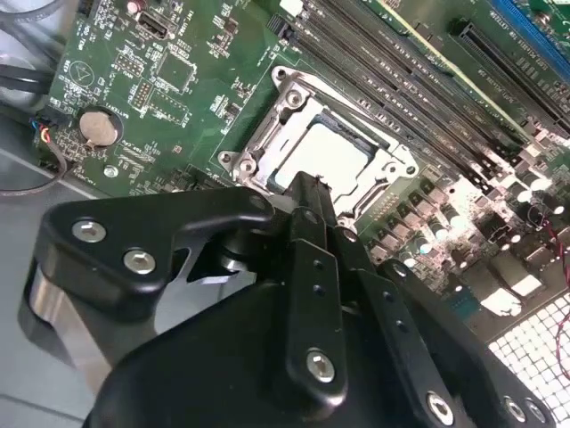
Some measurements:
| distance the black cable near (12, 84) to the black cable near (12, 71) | 7 millimeters. |
